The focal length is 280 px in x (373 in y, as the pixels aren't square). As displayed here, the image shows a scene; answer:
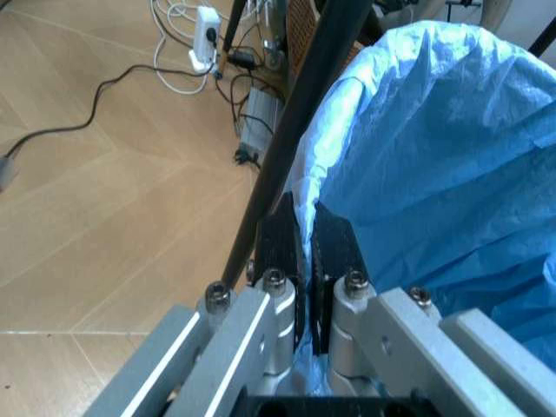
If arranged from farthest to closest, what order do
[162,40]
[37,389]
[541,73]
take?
[162,40]
[37,389]
[541,73]

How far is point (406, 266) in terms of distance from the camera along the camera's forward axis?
0.249 metres

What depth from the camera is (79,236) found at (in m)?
0.640

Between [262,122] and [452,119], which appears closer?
[452,119]

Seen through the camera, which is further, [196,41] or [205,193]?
[196,41]

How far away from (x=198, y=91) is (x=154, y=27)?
12.46 inches

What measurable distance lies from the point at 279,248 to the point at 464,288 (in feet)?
0.662

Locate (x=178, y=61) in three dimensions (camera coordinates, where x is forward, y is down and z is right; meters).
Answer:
(1.068, -0.424, -0.379)

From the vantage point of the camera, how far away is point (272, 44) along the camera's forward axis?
1220 millimetres

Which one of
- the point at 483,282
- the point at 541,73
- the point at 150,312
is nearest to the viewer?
the point at 541,73

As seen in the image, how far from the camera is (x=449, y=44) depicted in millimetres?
151

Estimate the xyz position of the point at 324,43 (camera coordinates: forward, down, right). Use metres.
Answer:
(0.328, -0.145, 0.055)

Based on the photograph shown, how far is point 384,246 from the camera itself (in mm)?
247

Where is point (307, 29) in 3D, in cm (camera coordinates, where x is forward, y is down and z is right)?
(96.4, -46.4, 10.4)

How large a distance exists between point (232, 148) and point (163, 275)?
0.410 m

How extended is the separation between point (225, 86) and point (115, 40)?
40.4 cm

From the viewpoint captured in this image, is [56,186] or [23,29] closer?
[56,186]

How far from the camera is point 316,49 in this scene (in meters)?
0.334

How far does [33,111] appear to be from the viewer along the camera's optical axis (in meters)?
0.749

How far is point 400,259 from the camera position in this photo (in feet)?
0.815

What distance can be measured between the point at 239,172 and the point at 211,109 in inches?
9.12

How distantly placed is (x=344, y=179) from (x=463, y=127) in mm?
81

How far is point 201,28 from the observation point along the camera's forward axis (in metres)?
1.011
